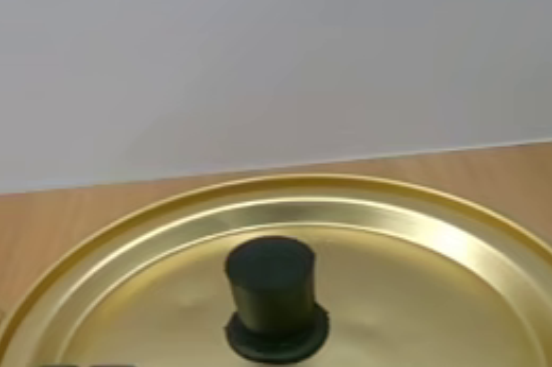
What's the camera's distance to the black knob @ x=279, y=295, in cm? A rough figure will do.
~21cm

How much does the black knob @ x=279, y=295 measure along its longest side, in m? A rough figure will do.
~0.03m

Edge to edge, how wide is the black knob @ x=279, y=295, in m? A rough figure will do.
~0.02m

